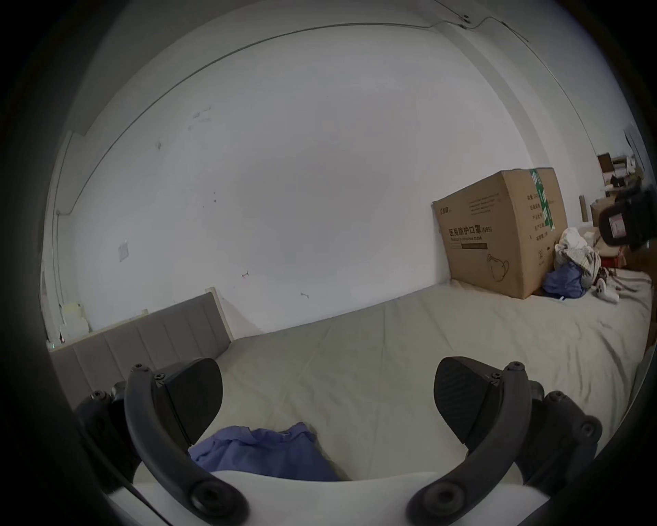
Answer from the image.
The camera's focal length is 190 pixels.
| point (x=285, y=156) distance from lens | 43.3in. |
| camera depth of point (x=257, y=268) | 45.4in. |
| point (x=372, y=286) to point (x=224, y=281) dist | 37.4in. |
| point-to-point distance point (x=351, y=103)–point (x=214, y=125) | 41.5in. |
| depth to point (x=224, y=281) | 45.9in. |
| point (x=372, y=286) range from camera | 44.7in. |
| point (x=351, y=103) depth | 41.5in. |
